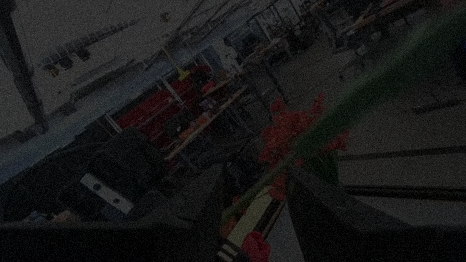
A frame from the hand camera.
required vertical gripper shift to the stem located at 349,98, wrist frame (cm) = 3.3 up
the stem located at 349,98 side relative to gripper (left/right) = right
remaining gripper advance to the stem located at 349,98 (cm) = 0.6
